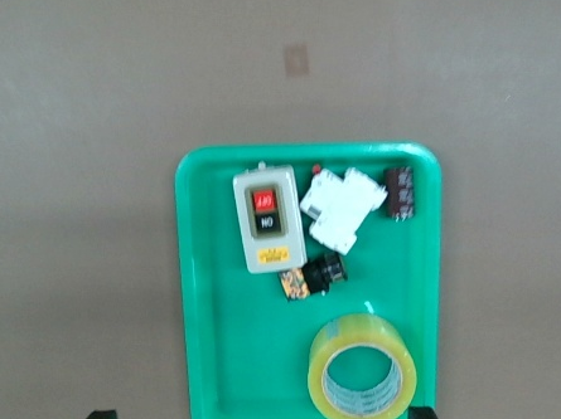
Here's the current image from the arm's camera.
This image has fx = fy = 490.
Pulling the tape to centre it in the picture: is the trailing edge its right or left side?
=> right
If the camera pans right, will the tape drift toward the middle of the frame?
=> yes
